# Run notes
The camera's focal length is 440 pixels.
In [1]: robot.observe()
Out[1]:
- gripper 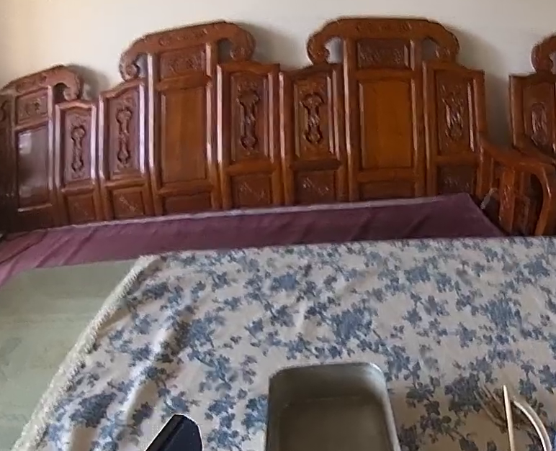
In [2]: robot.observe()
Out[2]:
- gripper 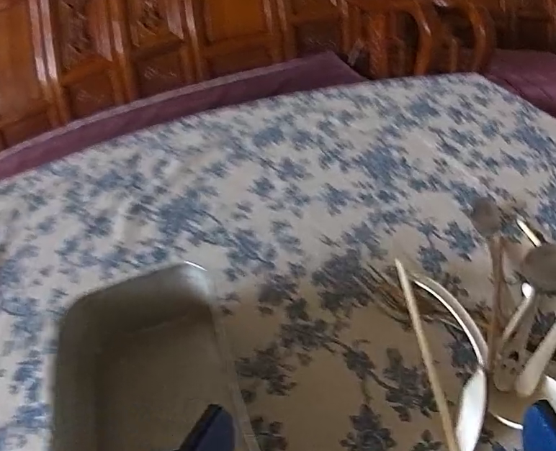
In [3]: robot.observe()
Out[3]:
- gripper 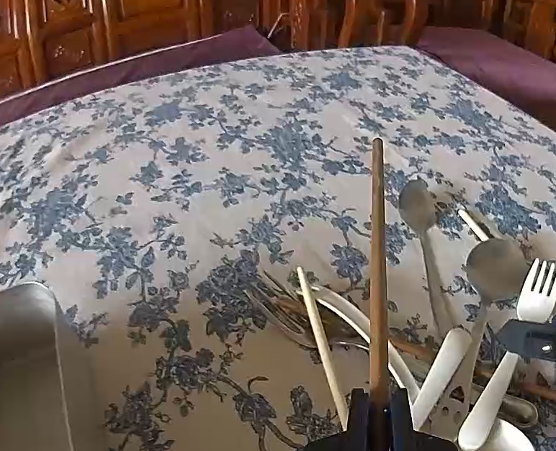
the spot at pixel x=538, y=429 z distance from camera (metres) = 0.19
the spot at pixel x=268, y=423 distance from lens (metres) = 0.21
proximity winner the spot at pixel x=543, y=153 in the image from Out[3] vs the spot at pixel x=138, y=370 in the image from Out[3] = spot at pixel x=138, y=370 in the image from Out[3]
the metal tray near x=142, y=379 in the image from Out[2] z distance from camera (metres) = 0.30
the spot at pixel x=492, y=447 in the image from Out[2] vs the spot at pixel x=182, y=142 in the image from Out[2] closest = spot at pixel x=492, y=447 in the image from Out[2]
